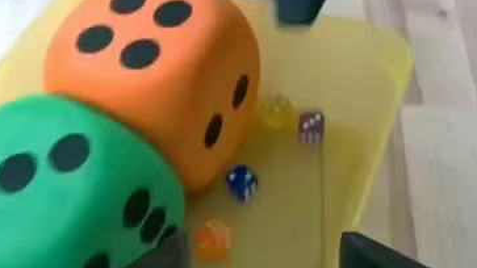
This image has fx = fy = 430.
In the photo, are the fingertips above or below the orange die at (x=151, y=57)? In the photo, the fingertips are below the orange die at (x=151, y=57).
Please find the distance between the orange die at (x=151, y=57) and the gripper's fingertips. About 101 millimeters straight-line.
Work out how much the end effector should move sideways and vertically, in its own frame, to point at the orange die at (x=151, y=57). The gripper should go 42 millimeters left and 41 millimeters up.
